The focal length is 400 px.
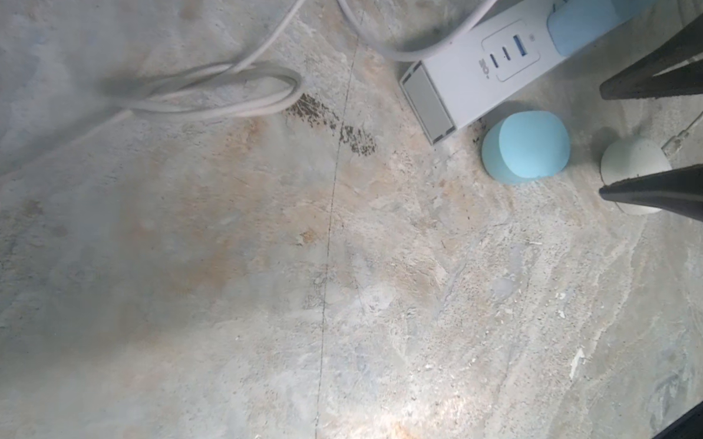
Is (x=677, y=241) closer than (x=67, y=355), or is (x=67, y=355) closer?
(x=67, y=355)

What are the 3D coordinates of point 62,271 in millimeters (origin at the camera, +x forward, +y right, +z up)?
(193, -128, -23)

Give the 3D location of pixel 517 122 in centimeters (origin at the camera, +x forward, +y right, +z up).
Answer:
(24.7, 10.5, 5.7)

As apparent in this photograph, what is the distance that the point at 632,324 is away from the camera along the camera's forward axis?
0.286m

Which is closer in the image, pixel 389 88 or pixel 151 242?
pixel 151 242

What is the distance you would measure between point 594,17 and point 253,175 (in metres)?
0.211

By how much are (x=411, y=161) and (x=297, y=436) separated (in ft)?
0.536

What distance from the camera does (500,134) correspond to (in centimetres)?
24.3

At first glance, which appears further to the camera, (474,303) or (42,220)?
(474,303)

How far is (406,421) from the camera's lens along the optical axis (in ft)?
0.741

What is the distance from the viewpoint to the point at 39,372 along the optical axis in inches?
7.28

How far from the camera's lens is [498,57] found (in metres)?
0.240

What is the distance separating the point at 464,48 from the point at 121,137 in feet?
0.607

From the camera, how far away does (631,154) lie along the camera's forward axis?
0.905 feet

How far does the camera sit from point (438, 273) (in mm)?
244

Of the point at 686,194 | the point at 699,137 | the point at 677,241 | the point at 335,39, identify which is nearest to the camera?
the point at 686,194

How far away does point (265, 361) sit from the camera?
21.0 cm

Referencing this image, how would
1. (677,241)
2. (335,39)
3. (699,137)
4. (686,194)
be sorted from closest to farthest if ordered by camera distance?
(686,194) < (335,39) < (677,241) < (699,137)

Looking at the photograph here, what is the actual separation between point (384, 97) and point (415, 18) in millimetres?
56

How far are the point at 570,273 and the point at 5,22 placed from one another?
1.119 ft

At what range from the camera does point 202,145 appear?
0.217 meters

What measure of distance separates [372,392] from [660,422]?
0.253 m

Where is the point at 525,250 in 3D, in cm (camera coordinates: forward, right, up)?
(26.6, 12.3, -2.1)
